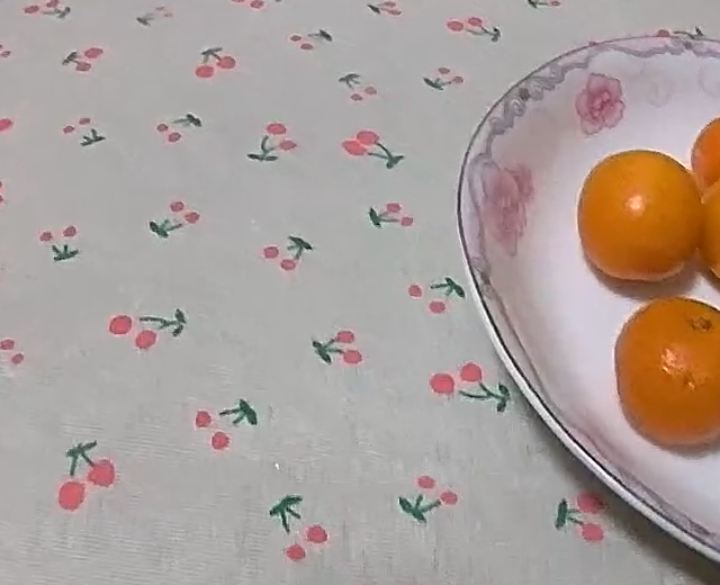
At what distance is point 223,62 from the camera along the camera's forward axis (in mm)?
283

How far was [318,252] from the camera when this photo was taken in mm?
231

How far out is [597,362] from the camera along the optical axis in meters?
0.20

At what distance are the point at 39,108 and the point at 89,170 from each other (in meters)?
0.04

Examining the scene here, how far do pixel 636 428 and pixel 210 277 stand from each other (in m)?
0.12

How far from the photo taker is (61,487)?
18.3cm

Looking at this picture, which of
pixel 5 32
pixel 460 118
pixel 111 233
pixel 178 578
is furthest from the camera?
pixel 5 32

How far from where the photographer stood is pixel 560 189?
0.770 feet

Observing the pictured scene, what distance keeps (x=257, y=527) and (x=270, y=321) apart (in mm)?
56

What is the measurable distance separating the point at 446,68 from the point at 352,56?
3.3 centimetres

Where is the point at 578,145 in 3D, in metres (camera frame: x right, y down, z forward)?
(0.064, -0.045, 0.243)

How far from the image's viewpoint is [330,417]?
0.20m

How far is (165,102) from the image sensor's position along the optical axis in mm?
268

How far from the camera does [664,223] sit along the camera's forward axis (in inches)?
8.03

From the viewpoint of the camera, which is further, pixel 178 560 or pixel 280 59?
pixel 280 59

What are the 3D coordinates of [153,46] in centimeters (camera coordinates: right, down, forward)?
(-7.4, -8.9, 28.8)

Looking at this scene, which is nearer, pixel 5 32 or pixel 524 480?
pixel 524 480

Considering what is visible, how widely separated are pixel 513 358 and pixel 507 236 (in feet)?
0.16

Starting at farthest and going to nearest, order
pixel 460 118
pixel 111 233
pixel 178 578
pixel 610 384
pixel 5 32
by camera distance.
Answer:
pixel 5 32
pixel 460 118
pixel 111 233
pixel 610 384
pixel 178 578

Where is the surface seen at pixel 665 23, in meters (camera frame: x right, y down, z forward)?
(0.117, -0.111, 0.308)

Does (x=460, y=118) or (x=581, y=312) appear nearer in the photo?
(x=581, y=312)

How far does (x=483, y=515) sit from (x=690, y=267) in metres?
0.10

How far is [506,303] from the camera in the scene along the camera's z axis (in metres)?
0.19
